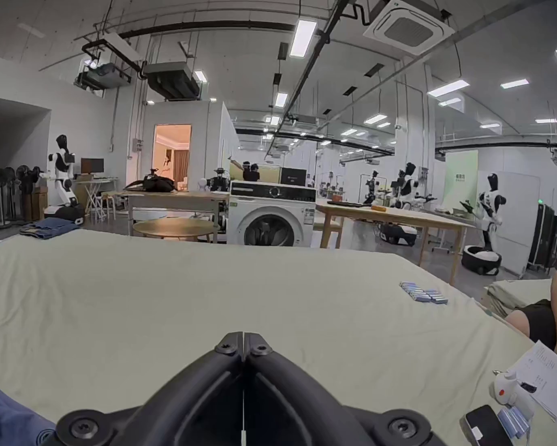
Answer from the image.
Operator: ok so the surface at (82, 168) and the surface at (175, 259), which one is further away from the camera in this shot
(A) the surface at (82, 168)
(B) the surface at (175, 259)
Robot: A
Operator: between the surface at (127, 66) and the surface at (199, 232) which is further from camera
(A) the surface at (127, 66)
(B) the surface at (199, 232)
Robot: A
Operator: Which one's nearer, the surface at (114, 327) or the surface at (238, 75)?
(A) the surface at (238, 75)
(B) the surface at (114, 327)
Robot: B
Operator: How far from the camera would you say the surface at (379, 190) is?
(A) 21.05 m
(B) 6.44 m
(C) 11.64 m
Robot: B
